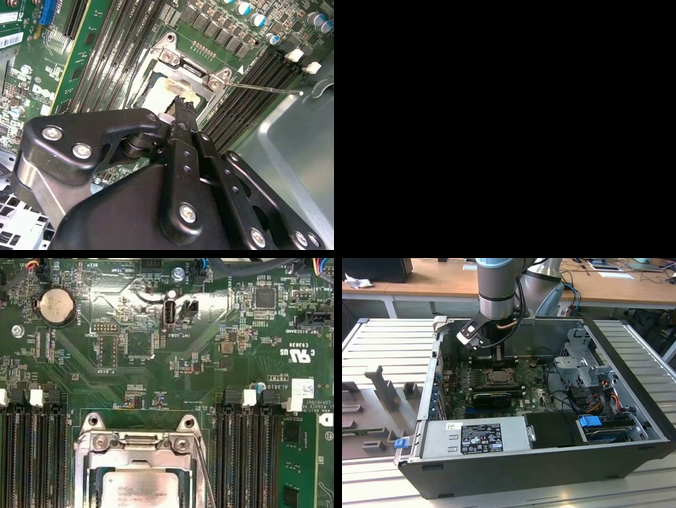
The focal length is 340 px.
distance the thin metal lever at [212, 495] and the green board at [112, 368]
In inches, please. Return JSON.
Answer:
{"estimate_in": 4}
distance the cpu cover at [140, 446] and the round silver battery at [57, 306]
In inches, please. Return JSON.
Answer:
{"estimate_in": 4}
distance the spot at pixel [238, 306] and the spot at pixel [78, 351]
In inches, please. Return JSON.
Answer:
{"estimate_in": 4}
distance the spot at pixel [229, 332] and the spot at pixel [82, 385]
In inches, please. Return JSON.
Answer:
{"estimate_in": 4}
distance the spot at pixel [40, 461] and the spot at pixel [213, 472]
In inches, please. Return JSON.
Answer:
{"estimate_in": 4}
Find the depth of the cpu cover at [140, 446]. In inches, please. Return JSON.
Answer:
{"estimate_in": 7}
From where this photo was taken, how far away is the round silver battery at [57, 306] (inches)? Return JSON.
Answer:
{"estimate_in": 7}
